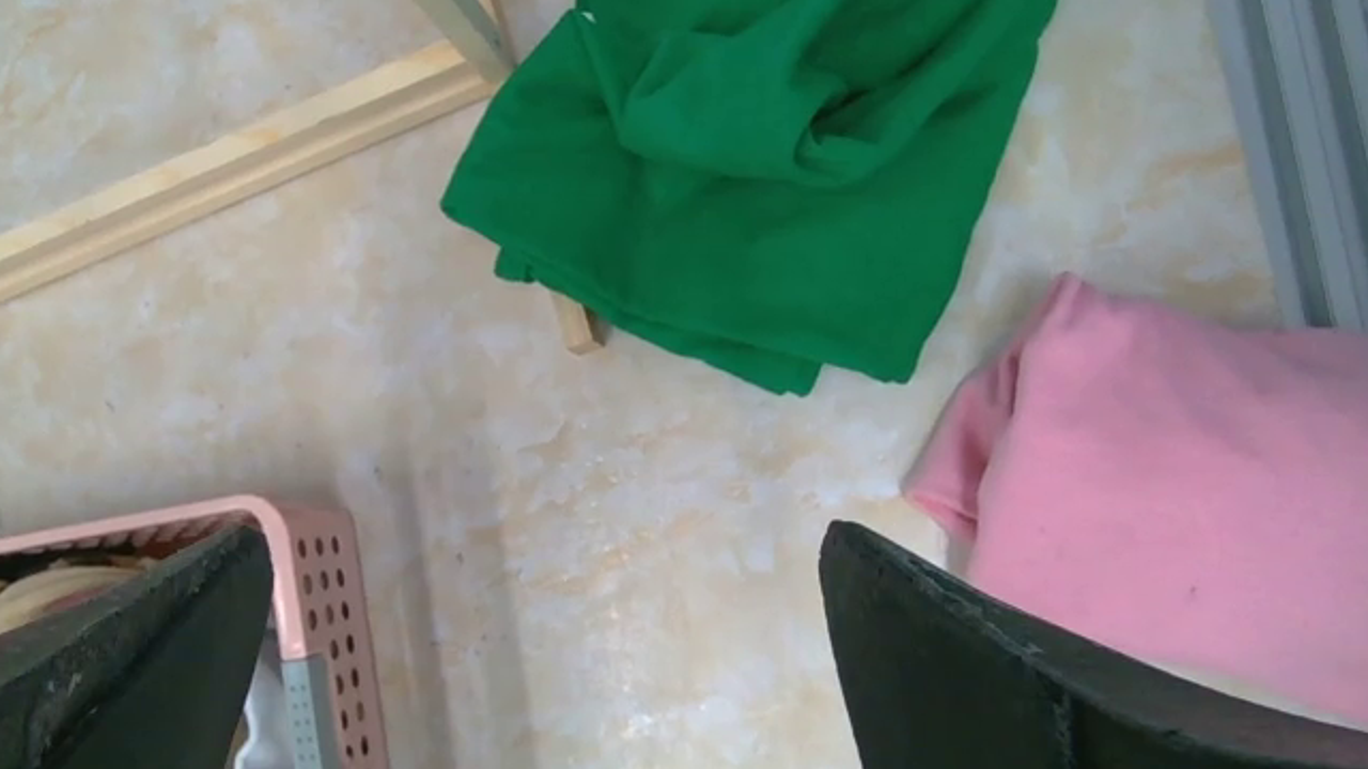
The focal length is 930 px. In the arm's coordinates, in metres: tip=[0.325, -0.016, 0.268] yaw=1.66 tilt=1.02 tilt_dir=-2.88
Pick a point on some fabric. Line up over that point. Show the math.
Fabric: at (729, 169)
Where the gripper would land: (711, 537)
Offset right in the picture: about 0.017 m
Offset up in the picture: about 0.126 m
Picture right, in the arm's axes = (cos(yaw), sin(yaw)) = (cos(1.66), sin(1.66)) = (-0.089, 0.996)
Picture up, in the arm's axes = (-sin(yaw), cos(yaw)) = (-0.996, -0.089)
Move = offset right * picture right + offset up * picture up = 0.017 * (-0.089, 0.996) + 0.126 * (-0.996, -0.089) = (-0.127, 0.006) m
New position = tip + move = (0.325, -0.016) + (-0.127, 0.006) = (0.198, -0.010) m
Length of the move = sqrt((-0.127)^2 + 0.006^2) = 0.127 m
Lined up to begin with (within 0.02 m)? 0.127 >= 0.02, so no
